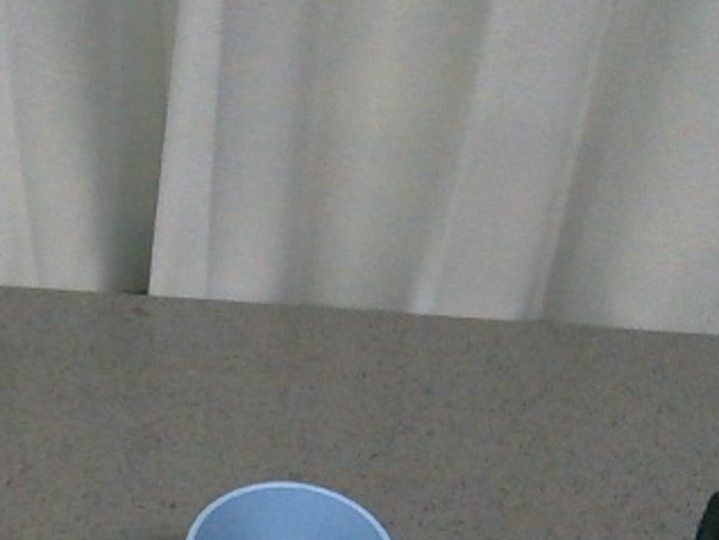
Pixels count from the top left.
Q: Pick the nearer of pixel (94, 252) and pixel (44, 398). Reply in plain English.
A: Should be pixel (44, 398).
Q: Length of the straight line joining pixel (214, 273) and pixel (713, 209)? Reply in plain English.
A: Looks like 13.9 inches.
Q: Between pixel (214, 273) and pixel (293, 405), which is further from where the shot was taken? Reply in plain English.
A: Pixel (214, 273) is farther.
Q: How far off is pixel (667, 148) from whoever took this picture? Reply in plain English.
A: Estimated at 25.6 inches.
